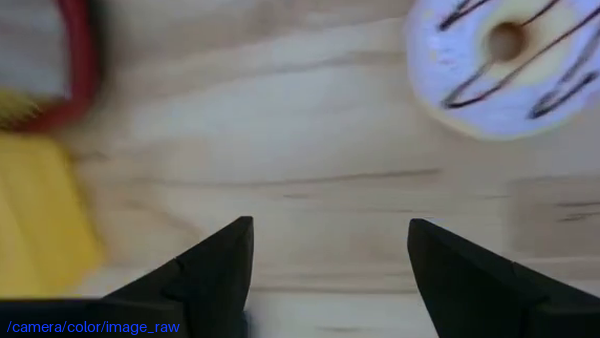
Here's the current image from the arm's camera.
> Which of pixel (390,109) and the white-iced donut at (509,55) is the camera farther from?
Pixel (390,109).
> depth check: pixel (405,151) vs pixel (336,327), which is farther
Pixel (336,327).
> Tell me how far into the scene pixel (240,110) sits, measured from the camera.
20.2 cm.
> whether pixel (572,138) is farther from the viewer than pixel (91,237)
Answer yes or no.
No.
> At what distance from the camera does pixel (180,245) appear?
23.1 cm.
